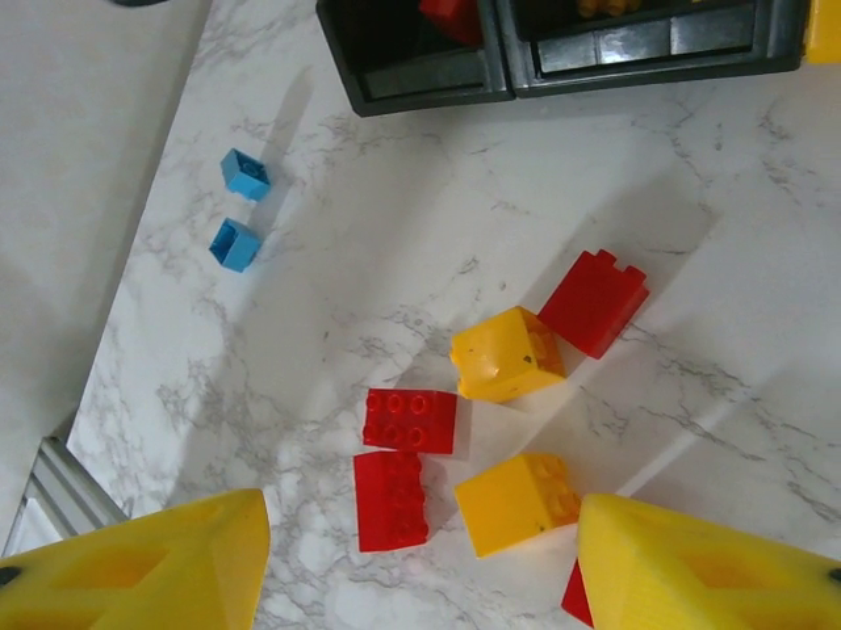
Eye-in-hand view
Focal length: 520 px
Input: Direction check: does moving the blue brick at <243, 173> to the red lego at <594, 302> mean going left or right in the image?
Output: Right
Input: with the red lego at <594, 302> as reference, is the blue brick at <243, 173> up or down in the image
Output: Up
Input: From the camera's view, compared with the blue brick at <243, 173>, is the yellow lego at <518, 499> right or left?
Output: Right
Input: Check this for me: is the yellow lego at <518, 499> wider than 70 mm? Yes or no?
Output: No
Input: Relative to where the yellow lego at <518, 499> is in the frame, is the blue brick at <243, 173> up or down?
Output: Up
